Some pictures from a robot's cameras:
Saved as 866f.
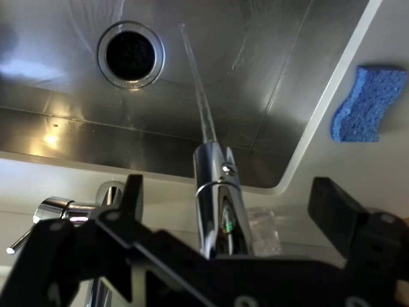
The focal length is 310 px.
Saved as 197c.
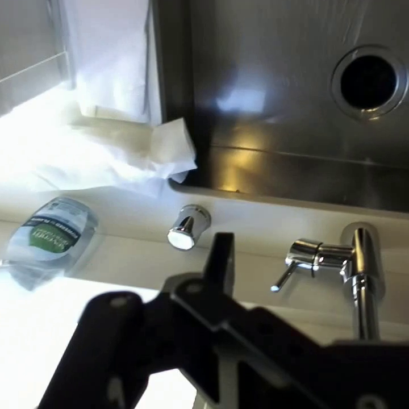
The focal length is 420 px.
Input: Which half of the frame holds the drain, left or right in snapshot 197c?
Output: Right
